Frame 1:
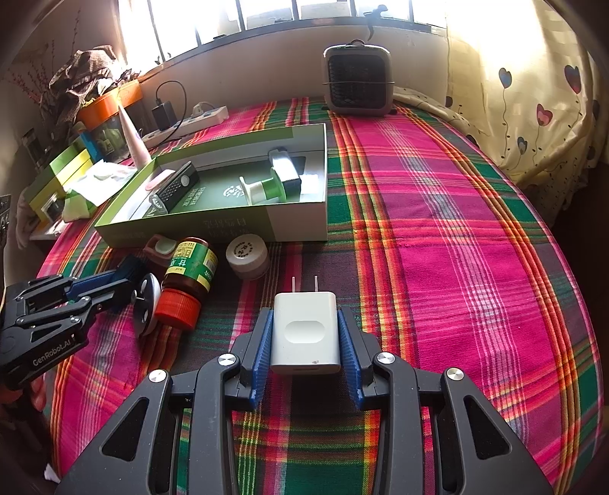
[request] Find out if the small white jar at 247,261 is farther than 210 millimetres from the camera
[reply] No
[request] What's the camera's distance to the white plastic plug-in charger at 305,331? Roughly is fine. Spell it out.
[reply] One hundred seven millimetres
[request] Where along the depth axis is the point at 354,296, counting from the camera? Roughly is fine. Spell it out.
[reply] One hundred thirty-seven millimetres
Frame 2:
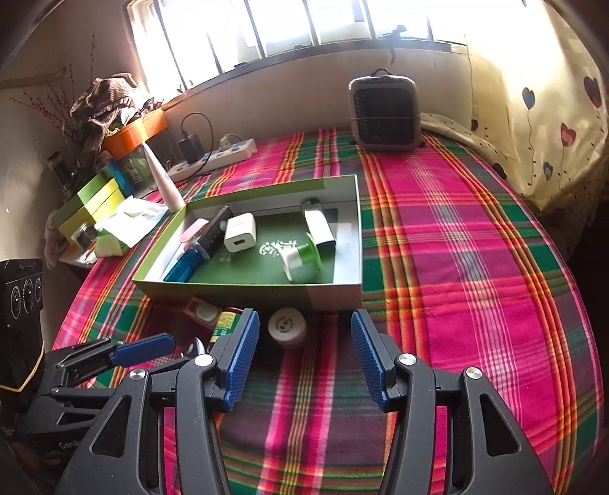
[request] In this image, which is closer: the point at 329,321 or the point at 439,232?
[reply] The point at 329,321
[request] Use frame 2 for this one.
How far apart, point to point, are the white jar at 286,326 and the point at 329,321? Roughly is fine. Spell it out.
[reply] Thirty-five millimetres
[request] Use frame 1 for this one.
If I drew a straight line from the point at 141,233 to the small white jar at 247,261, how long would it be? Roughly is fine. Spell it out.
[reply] One hundred twenty millimetres
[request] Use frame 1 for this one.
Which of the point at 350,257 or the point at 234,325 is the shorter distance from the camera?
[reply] The point at 234,325
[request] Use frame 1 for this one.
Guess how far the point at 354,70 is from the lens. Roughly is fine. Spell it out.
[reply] Two hundred eighty-four millimetres
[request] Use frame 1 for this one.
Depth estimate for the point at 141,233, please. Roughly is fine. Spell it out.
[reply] One hundred seventy-six millimetres
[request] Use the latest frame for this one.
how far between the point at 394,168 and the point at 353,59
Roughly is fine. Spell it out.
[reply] Three hundred thirty-nine millimetres
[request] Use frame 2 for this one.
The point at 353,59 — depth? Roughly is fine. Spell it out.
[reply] Three hundred ninety-two millimetres
